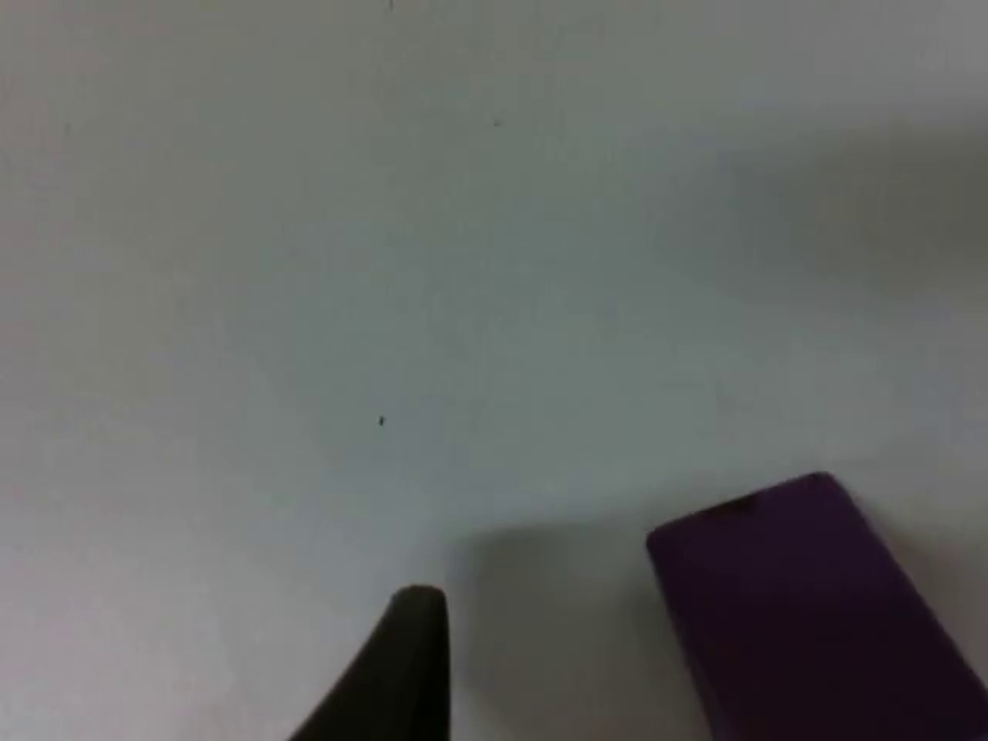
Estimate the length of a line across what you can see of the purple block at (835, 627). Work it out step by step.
Real size ≈ 3.0 cm
Opposite edges: (695, 678), (920, 598)
Size in the image = √((920 − 695)² + (678 − 598)²) = 239 px
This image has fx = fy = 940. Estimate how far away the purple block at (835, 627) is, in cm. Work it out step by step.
Distance = focal length × real size ÷ size in the image = 940 × 3.0 ÷ 239 = 11.8 cm
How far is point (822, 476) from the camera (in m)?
0.137
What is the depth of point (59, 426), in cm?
13.7
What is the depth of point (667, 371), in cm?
14.0
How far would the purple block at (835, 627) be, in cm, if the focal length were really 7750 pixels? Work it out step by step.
Distance = focal length × real size ÷ size in the image = 7750 × 3.0 ÷ 239 = 97.3 cm
